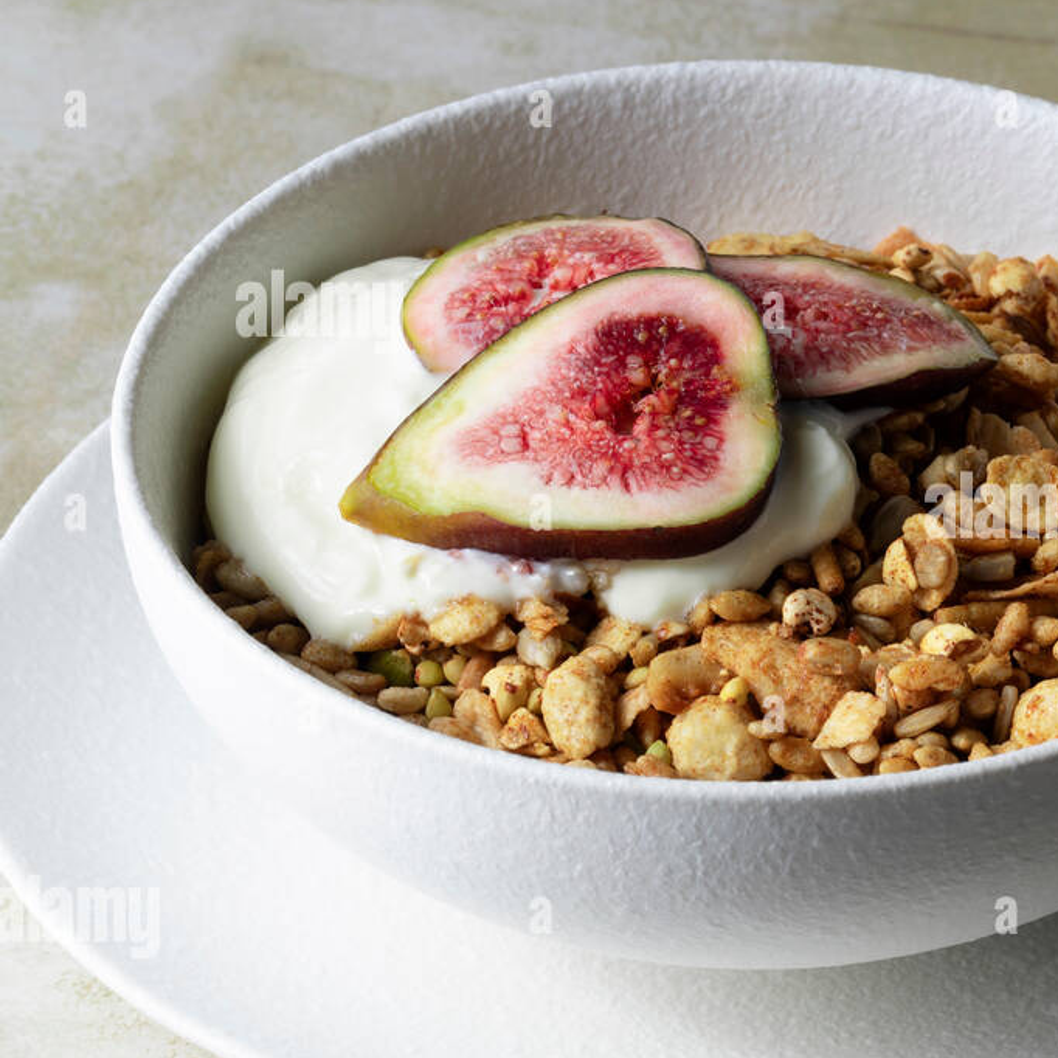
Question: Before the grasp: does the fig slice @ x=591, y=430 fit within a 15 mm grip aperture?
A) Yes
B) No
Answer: B

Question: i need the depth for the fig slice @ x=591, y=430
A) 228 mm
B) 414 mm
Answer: B

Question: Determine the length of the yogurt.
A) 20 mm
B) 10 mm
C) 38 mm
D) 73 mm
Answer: D

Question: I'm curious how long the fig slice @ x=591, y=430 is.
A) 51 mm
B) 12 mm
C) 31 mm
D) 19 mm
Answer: A

